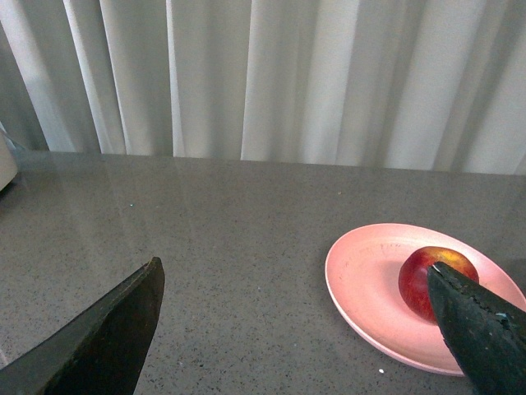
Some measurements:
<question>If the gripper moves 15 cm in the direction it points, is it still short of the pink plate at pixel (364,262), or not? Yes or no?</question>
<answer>Yes.</answer>
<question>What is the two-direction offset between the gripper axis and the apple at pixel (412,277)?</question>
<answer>Right 15.7 cm, down 18.3 cm.</answer>
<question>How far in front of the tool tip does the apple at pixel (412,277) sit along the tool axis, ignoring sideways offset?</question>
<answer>19.3 cm.</answer>
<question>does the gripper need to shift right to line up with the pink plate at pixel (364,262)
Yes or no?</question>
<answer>Yes.</answer>
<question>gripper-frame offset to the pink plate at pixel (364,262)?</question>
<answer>Right 13.2 cm, down 22.8 cm, forward 27.1 cm.</answer>
